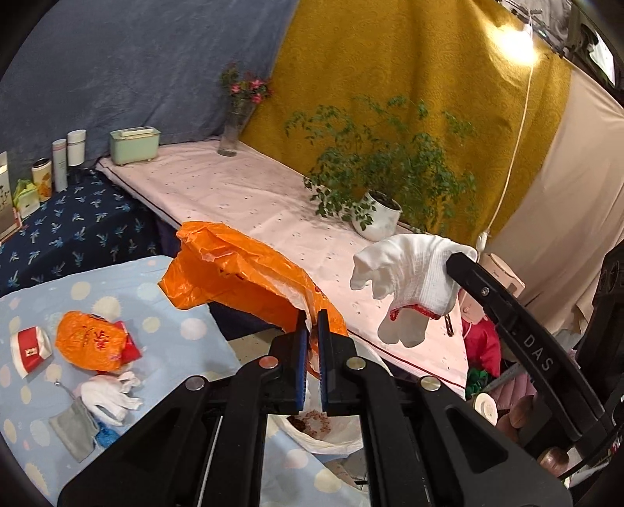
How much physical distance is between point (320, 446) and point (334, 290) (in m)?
0.336

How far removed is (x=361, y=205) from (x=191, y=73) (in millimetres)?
915

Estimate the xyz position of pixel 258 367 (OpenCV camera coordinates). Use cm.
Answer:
(-1.9, 3.9, 7.5)

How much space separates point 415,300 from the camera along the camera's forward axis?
0.154 meters

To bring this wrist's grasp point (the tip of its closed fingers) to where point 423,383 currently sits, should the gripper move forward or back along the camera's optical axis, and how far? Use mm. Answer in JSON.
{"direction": "back", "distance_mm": 67}

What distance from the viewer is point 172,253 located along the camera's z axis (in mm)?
796

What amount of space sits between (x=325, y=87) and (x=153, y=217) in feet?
2.745

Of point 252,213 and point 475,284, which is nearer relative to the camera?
point 475,284

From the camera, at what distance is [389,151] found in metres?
0.632

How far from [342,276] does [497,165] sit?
70.5 centimetres

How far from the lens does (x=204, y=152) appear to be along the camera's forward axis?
947mm

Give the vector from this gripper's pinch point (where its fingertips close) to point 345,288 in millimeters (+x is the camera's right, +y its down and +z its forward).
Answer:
(77, 49, 426)

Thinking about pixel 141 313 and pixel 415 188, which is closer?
pixel 141 313

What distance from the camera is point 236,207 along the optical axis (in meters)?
0.676

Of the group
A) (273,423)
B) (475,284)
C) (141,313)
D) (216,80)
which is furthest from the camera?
(216,80)

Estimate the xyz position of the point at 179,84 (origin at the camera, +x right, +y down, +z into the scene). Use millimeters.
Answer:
(-568, -717, 714)

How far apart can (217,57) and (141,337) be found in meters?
1.103

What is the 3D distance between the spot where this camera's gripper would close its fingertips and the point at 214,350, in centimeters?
30.8

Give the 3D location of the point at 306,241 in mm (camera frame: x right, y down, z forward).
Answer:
(-17, -32, 660)

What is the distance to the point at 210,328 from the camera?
1.271 ft

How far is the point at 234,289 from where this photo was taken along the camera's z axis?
5.02 inches

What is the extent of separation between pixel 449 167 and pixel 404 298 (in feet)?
2.776

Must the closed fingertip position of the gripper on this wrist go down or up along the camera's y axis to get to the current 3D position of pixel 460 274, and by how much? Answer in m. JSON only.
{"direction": "up", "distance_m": 0.020}

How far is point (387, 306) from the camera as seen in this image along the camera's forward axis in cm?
55.9

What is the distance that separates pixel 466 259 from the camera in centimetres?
13.7

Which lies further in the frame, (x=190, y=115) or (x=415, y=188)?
(x=190, y=115)

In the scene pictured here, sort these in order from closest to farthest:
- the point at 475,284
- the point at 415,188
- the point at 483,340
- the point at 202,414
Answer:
the point at 202,414 → the point at 475,284 → the point at 415,188 → the point at 483,340
